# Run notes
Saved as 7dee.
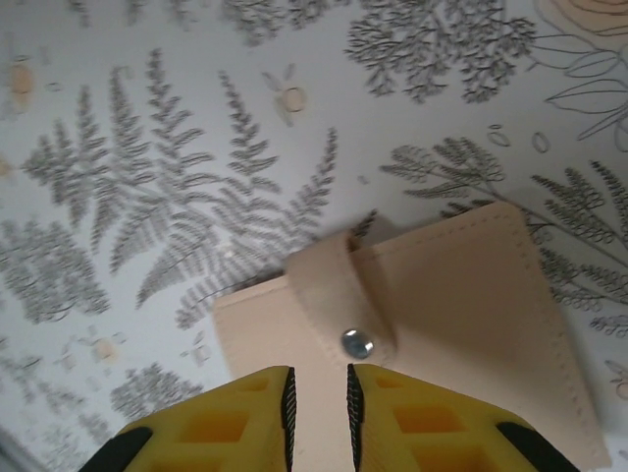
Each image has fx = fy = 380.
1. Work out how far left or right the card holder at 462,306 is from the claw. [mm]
Right: 40 millimetres.
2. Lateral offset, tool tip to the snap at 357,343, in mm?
Right: 11 millimetres.
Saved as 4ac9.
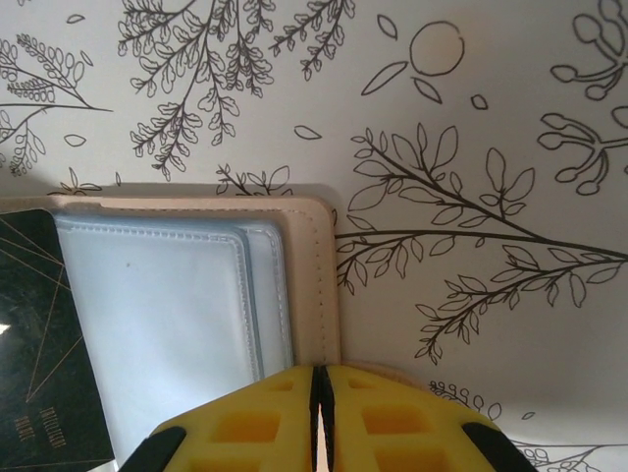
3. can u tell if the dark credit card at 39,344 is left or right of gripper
Left.
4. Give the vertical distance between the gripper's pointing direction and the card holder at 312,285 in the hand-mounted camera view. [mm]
Up: 25 millimetres.
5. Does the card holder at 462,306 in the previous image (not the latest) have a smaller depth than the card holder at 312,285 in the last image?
No.
